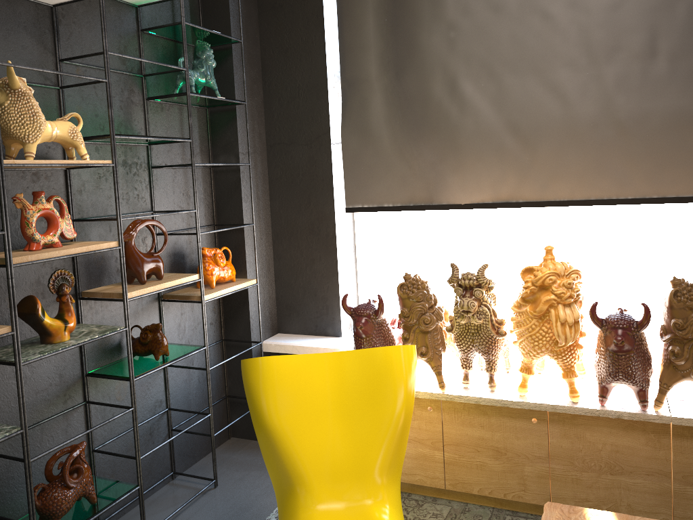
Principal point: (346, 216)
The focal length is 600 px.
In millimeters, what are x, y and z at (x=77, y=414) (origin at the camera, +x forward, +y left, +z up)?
(2554, 1148, -842)

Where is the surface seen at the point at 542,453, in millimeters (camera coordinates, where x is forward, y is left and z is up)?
(2525, -826, -998)

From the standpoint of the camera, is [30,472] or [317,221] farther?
[317,221]

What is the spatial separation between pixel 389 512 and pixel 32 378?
4.82 feet

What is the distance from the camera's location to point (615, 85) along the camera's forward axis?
9.35 ft

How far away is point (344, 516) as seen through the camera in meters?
1.98

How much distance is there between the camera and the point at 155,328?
273cm

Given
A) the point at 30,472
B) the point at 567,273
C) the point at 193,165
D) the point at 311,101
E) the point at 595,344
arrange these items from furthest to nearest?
the point at 311,101, the point at 595,344, the point at 193,165, the point at 567,273, the point at 30,472

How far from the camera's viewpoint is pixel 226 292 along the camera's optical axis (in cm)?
311

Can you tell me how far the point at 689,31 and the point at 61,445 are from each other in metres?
3.12

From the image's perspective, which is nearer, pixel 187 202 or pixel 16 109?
pixel 16 109

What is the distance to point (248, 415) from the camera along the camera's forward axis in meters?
3.51

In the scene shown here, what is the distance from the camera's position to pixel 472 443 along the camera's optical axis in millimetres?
2645

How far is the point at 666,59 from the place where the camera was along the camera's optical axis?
276 cm

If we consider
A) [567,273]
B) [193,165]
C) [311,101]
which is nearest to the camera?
[567,273]

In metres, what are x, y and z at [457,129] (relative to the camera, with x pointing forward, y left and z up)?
(3.14, -0.58, 0.46)

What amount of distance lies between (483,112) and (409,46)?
54cm

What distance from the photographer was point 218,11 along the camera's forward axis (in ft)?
11.0

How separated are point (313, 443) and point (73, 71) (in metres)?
1.83

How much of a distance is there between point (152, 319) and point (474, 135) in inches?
74.2

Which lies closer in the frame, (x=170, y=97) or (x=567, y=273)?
(x=567, y=273)

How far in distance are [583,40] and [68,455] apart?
9.47 ft

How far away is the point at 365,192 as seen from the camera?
3413 millimetres
